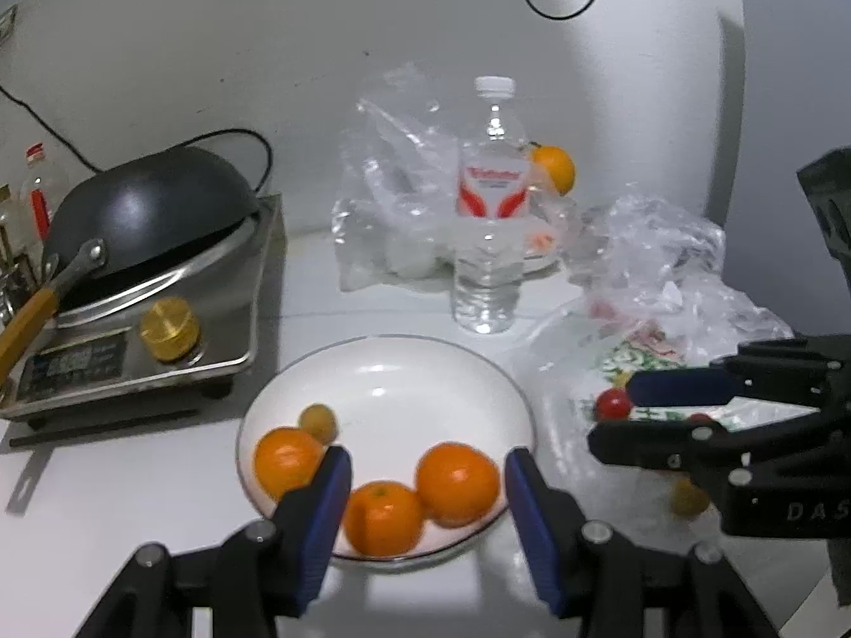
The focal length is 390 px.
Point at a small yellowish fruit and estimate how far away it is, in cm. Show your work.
Position in the image: (318, 422)
Opposite edges: (303, 410), (337, 434)
Apparent span = √((337 - 303)² + (434 - 410)²) = 42 px
Actual span ≈ 2.6 cm
Distance = focal length × actual span / apparent span = 390 × 2.6 / 42 = 24.1 cm
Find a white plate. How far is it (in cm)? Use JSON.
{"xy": [415, 375], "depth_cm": 28.4}
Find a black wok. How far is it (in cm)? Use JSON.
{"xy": [153, 217], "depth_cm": 28.6}
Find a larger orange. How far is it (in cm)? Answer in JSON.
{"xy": [457, 475], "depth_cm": 17.3}
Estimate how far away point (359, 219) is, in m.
0.382
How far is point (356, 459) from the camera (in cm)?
23.1
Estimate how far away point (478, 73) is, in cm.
50.8
